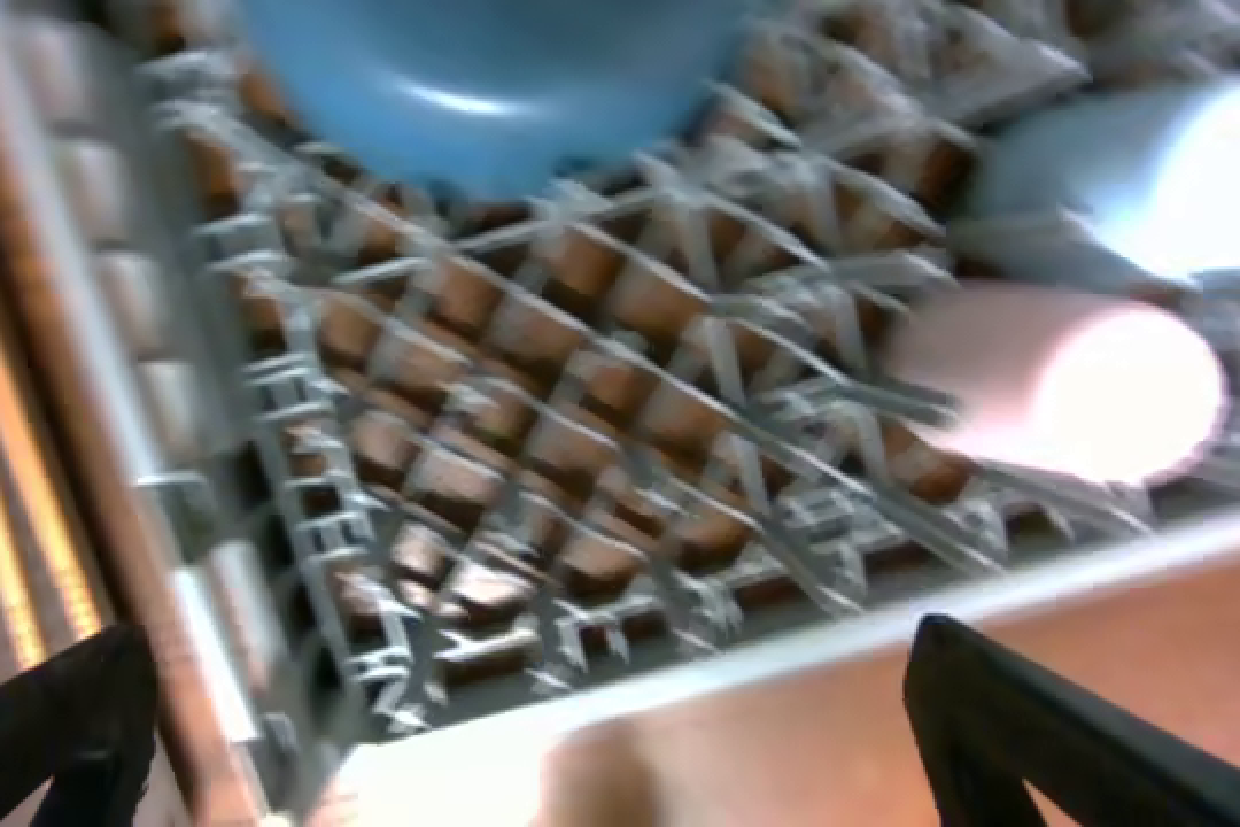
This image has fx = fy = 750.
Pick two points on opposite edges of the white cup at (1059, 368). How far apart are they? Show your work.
Physical size ≈ 6.5 cm
Edge pixels: (1042, 475), (1072, 289)
Size in pixels = √((1072 − 1042)² + (475 − 289)²) = 188 px
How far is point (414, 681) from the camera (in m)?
0.287
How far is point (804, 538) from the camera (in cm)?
34.3
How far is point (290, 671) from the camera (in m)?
0.297
